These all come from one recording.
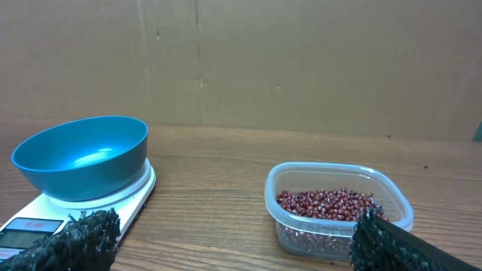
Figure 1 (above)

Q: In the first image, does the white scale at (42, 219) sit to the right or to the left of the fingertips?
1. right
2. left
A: 2. left
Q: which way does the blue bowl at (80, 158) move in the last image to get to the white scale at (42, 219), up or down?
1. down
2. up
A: 1. down
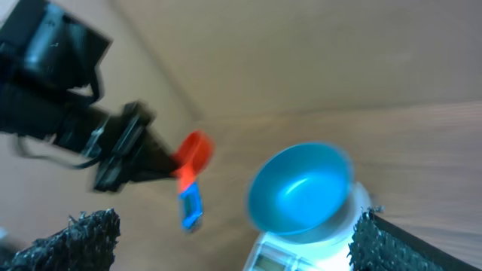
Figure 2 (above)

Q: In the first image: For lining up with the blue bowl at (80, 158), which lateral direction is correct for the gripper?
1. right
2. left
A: 2. left
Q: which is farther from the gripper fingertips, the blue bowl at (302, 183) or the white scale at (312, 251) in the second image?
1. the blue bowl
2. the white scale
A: 1. the blue bowl
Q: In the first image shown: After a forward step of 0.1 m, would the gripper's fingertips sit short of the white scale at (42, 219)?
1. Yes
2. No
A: 1. Yes
